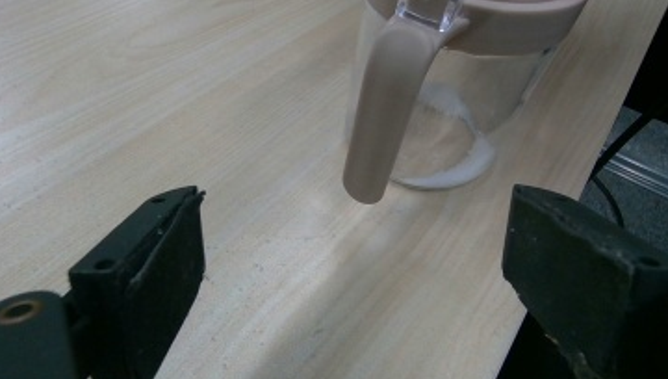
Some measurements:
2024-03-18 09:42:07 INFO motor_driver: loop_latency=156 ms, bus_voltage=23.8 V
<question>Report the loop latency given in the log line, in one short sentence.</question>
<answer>The loop latency is 156 ms.</answer>
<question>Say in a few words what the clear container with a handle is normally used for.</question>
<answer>Holding and pouring liquids</answer>
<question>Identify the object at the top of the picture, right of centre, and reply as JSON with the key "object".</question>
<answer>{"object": "clear jug with a beige handle"}</answer>
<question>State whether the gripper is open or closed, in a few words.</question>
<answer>The gripper is open.</answer>
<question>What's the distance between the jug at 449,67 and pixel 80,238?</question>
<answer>6.2 inches</answer>
